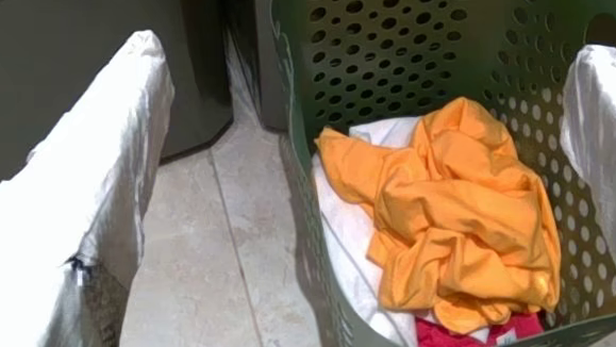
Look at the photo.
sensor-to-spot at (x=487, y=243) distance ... 65.2 cm
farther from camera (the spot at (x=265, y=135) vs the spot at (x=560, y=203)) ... the spot at (x=265, y=135)
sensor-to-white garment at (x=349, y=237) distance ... 70.0 cm
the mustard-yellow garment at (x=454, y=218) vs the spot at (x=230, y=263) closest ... the mustard-yellow garment at (x=454, y=218)
